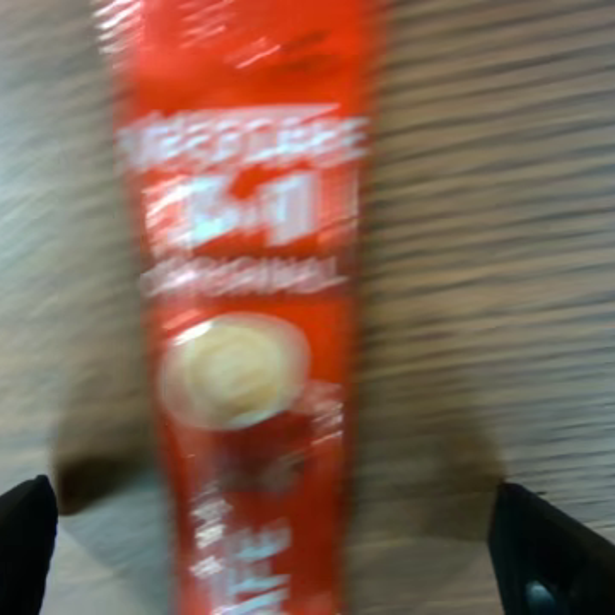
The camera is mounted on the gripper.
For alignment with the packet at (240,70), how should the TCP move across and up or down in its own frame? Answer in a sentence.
The offset is 0.004m to the left and 0.069m up.
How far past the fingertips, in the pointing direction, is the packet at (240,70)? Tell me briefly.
Around 0.008m forward.
